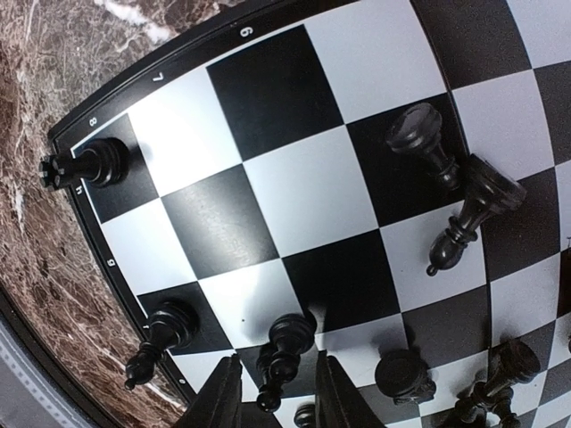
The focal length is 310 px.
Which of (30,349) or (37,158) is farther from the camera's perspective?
(30,349)

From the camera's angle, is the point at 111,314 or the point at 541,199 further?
the point at 111,314

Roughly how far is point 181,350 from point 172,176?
73 millimetres

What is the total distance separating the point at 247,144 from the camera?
8.7cm

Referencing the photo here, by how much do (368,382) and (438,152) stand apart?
88 mm

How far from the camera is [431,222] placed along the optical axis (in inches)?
3.27

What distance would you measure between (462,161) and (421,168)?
0.042ft

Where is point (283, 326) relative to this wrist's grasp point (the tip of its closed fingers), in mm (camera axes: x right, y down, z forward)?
(2, -16, 1)

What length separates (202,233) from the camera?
97 mm

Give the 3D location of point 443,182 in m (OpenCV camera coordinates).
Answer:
(0.047, -0.009, 0.077)

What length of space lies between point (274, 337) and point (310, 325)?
0.042 feet

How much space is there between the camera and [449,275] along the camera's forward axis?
86mm

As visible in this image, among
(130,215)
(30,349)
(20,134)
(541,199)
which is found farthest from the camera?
(30,349)

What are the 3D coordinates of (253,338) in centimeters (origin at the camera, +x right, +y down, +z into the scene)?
(-0.9, 4.5, 10.6)

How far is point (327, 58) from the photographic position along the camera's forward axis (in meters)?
0.08

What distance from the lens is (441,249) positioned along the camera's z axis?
78 millimetres

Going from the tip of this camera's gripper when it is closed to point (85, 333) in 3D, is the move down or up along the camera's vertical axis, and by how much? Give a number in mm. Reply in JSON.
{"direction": "down", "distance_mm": 21}

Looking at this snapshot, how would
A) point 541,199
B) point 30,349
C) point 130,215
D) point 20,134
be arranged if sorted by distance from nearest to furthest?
point 541,199
point 130,215
point 20,134
point 30,349

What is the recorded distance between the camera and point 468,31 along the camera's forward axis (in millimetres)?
65

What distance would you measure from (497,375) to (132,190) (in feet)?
0.50

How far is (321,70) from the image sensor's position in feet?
0.25

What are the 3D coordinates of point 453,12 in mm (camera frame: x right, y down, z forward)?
(51, -58, 64)

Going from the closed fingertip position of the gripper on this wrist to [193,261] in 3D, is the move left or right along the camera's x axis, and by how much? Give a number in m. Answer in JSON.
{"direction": "left", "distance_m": 0.029}

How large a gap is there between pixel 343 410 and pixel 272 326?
4.0cm

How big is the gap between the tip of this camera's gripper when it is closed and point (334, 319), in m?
0.03

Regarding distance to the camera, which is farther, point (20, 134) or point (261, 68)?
point (20, 134)

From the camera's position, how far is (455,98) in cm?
7.2
